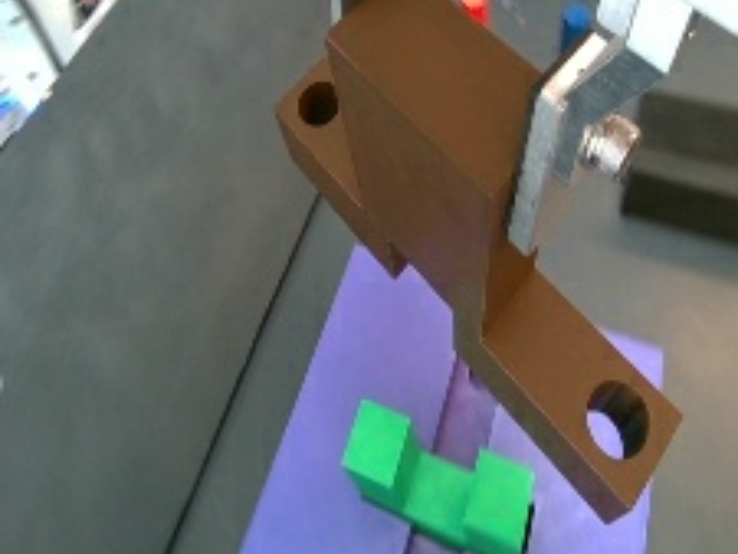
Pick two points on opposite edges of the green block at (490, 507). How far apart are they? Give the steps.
Actual size ~ 2.9 cm
Edges: (470, 503), (528, 517)
Apparent size = sqrt((528 - 470)**2 + (517 - 503)**2) = 60 px
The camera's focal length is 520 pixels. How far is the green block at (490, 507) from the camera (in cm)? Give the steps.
Distance from the camera = focal length * actual size / apparent size = 520 * 2.9 / 60 = 25.1 cm
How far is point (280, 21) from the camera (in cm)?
49.7
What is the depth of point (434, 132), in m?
0.14
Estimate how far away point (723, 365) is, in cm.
38.4
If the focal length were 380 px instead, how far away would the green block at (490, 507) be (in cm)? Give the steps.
Distance from the camera = focal length * actual size / apparent size = 380 * 2.9 / 60 = 18.4 cm
